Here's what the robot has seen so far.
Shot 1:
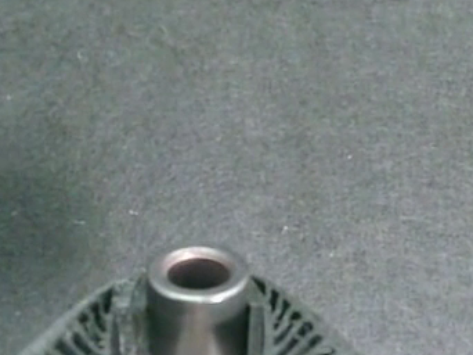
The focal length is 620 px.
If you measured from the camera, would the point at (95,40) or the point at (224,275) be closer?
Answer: point at (224,275)
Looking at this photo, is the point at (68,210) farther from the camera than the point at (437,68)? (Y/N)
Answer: N.
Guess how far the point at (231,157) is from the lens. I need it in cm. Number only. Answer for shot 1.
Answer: 19.4
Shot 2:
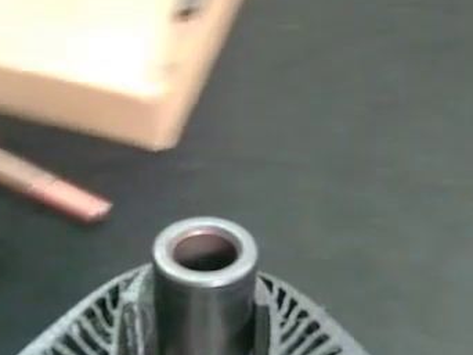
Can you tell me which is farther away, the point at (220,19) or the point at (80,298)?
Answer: point at (220,19)
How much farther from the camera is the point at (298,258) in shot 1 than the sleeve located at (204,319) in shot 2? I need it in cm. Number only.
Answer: 8.4
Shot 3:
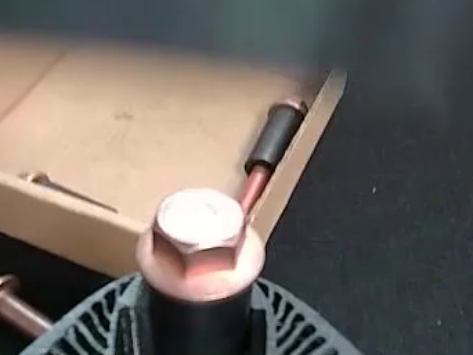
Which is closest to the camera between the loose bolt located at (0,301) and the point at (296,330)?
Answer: point at (296,330)
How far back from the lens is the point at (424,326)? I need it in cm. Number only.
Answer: 24.5
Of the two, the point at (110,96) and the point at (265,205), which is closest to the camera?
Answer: point at (265,205)
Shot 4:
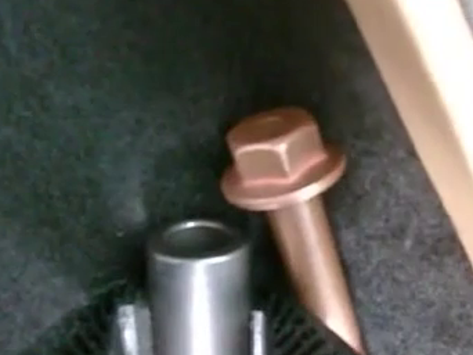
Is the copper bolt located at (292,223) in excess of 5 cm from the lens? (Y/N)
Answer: Y.
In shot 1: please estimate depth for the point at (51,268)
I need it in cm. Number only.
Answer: 17.6
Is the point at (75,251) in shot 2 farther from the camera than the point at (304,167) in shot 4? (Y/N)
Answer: Y.
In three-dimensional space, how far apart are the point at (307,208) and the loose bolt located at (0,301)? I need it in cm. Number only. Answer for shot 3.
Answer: 13.6
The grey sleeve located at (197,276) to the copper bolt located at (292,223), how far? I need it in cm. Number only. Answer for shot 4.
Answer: 2.0
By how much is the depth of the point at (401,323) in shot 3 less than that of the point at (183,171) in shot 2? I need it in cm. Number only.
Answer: 4.0
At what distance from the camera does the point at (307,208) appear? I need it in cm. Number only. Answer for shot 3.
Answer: 28.6
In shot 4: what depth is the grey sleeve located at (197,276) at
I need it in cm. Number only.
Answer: 10.4
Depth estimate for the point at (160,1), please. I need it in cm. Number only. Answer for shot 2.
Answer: 33.7
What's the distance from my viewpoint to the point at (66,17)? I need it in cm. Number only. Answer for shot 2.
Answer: 33.1
